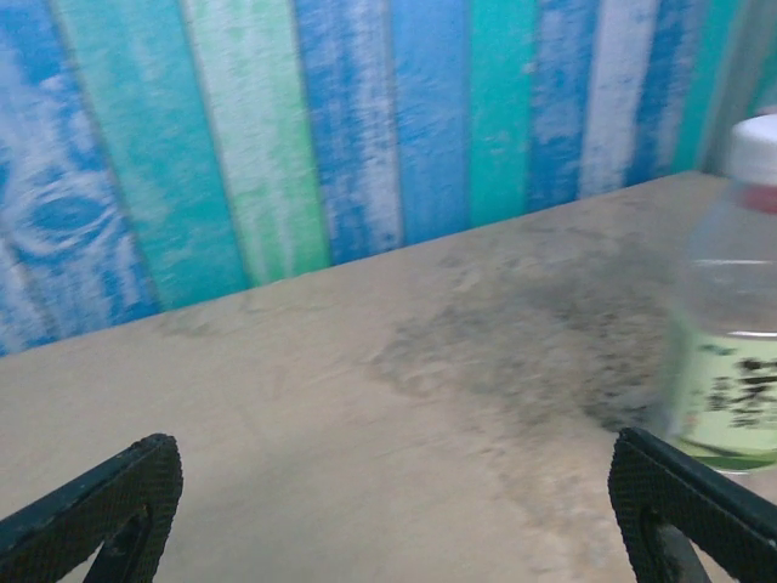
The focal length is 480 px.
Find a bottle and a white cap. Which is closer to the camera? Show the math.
Bottle: pixel (719, 409), depth ≈ 23.3 cm
White cap: pixel (754, 136), depth ≈ 18.4 cm
Compare the depths: 18.4 < 23.3
Answer: white cap
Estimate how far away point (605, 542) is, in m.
0.250
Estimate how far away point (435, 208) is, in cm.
59.0
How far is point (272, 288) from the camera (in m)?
0.505
